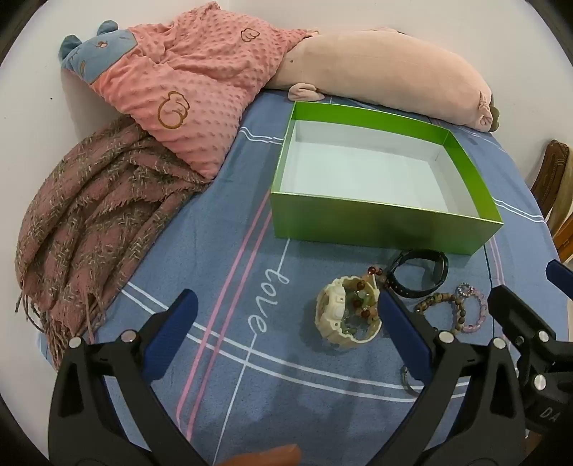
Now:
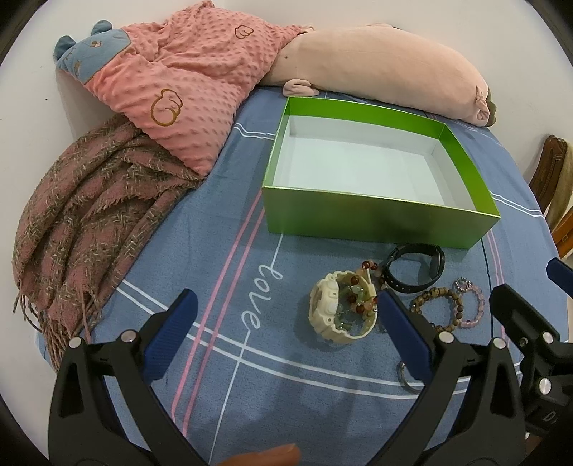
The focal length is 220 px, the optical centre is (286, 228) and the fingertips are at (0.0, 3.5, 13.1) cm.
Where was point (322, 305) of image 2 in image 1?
[329, 310]
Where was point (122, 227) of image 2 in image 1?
[128, 229]
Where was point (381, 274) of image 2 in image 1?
[386, 279]
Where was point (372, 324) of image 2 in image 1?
[377, 329]
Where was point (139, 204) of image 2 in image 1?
[145, 206]
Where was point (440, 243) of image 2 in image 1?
[443, 249]
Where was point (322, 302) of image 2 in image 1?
[329, 307]
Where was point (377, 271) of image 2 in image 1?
[382, 276]
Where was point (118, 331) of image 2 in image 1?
[119, 331]
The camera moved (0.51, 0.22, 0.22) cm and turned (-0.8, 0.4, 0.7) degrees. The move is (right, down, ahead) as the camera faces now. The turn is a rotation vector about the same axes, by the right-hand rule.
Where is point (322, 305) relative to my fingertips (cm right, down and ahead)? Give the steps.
Match in image 1: (329, 310)
Lens distortion: small
Corrected for the turn = (329, 310) rotated by (0.8, -0.4, -0.7) degrees = (328, 306)
Parallax in x = 328 - 322 = 6 px, too small to triangulate
Depth ≈ 16.1 cm
Right of the camera ≈ 2.8 cm
Down from the camera ≈ 6.0 cm
From the fingertips = (right, down, depth) - fingertips = (2.8, 6.0, 16.1) - (0.0, 3.5, 13.1) = (2.8, 2.5, 3.0) cm
Would closing now pinch that exact spot? no
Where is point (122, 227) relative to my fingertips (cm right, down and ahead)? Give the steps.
Match in image 1: (128, 229)
Lens distortion: too large to triangulate
Depth ≈ 21.4 cm
Right of the camera ≈ -20.0 cm
Down from the camera ≈ -0.1 cm
From the fingertips = (right, down, depth) - fingertips = (-20.0, -0.1, 21.4) - (0.0, 3.5, 13.1) = (-20.0, -3.6, 8.3) cm
Would closing now pinch that exact spot? no
